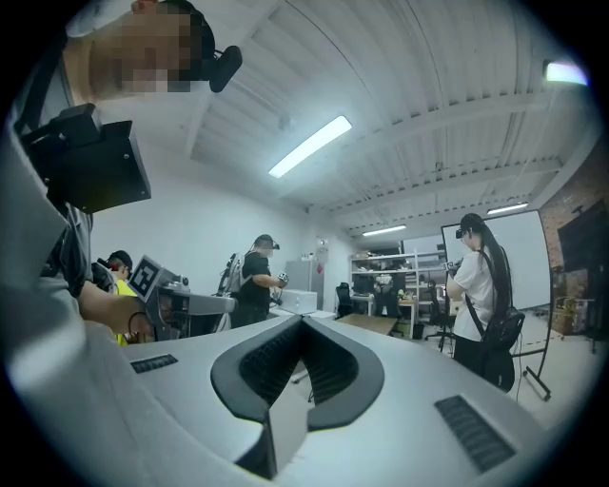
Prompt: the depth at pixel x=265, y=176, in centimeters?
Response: 263.0cm

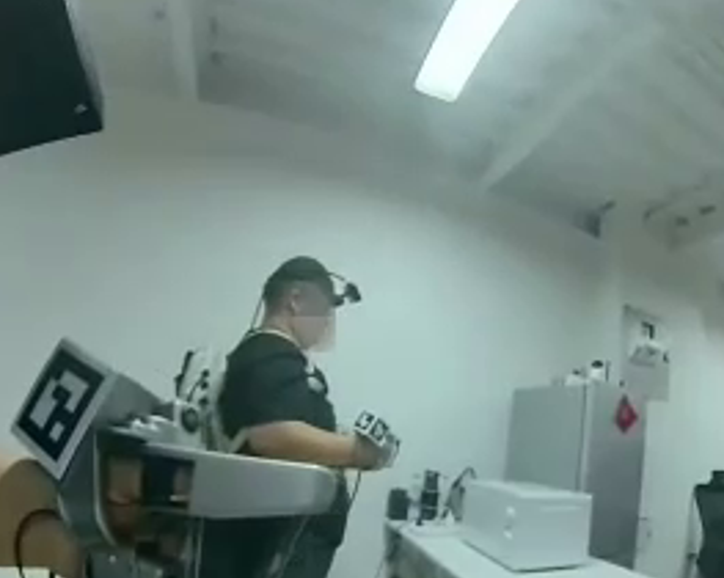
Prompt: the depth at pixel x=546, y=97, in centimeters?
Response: 205.0cm

